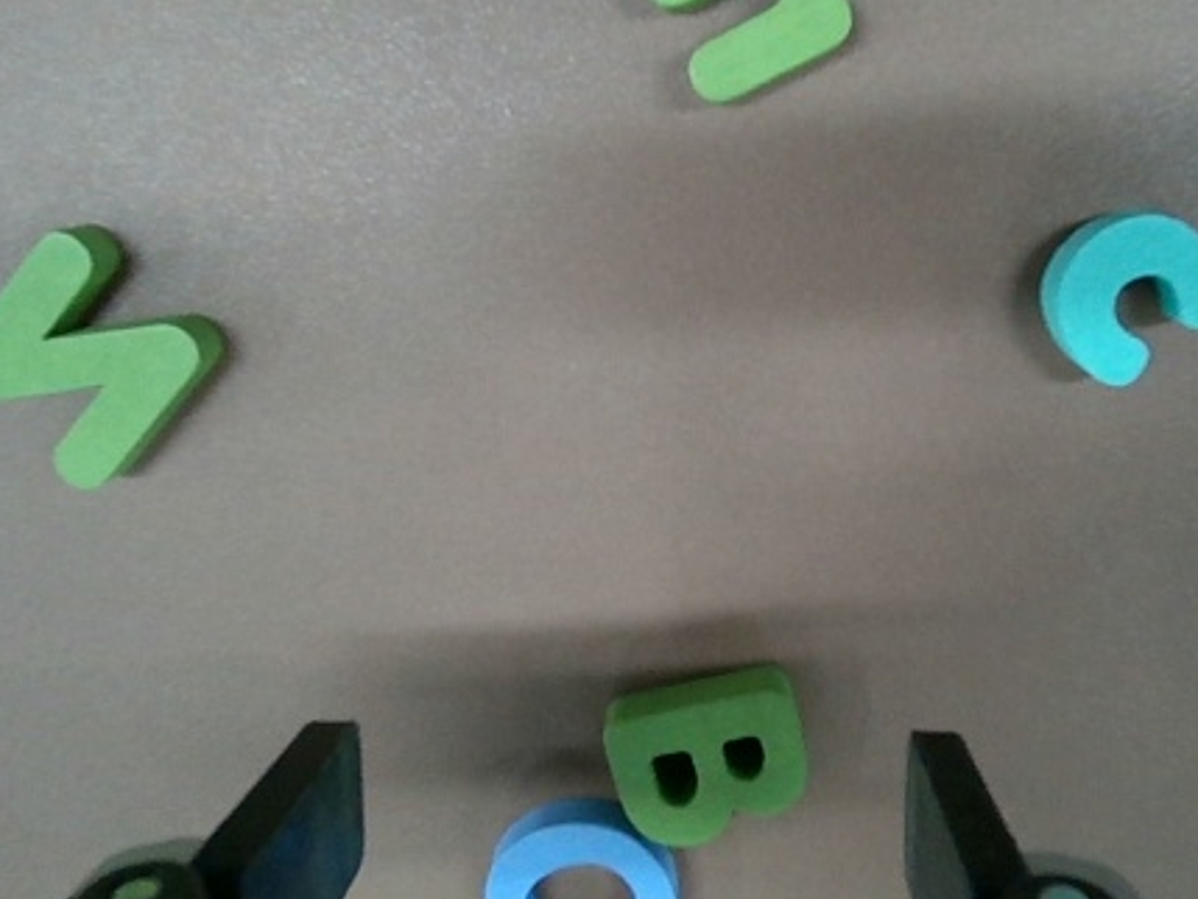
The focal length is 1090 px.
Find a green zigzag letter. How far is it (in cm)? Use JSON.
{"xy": [85, 355], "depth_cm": 16.2}
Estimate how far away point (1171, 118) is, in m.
0.16
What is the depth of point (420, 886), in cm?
18.7
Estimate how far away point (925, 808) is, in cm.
13.9
